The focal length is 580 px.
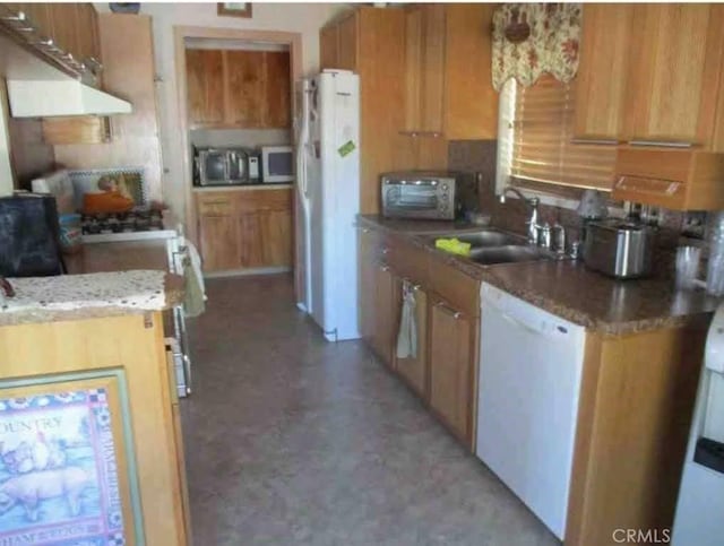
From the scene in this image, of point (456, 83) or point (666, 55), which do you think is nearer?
point (666, 55)

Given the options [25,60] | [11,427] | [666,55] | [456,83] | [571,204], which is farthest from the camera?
[456,83]

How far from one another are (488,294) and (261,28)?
3.36 m

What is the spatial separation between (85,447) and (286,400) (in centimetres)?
176

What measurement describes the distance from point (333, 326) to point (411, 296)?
115 centimetres

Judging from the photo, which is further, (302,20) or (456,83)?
(302,20)

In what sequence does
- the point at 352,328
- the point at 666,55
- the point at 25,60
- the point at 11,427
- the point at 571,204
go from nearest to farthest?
the point at 11,427 → the point at 666,55 → the point at 25,60 → the point at 571,204 → the point at 352,328

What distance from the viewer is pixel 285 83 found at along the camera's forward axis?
19.7ft

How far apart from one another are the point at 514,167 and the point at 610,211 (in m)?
0.86

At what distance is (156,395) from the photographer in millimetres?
1521

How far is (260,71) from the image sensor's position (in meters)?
5.89

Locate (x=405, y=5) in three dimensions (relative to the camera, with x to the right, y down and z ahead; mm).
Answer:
(276, -1701, 3693)

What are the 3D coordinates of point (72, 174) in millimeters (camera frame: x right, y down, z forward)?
(-2046, -697, 4121)

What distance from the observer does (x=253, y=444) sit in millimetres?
2768

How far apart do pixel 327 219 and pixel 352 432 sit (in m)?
1.54

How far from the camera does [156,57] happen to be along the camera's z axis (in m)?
4.59

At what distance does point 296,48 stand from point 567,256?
3065 mm

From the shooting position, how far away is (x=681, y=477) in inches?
71.2

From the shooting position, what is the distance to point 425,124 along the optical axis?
3.66 m

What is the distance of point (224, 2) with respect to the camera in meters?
4.55

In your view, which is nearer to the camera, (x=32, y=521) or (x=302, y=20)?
(x=32, y=521)

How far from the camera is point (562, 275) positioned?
2.30 meters

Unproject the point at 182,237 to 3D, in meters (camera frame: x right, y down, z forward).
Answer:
(-0.99, -0.19, 3.21)
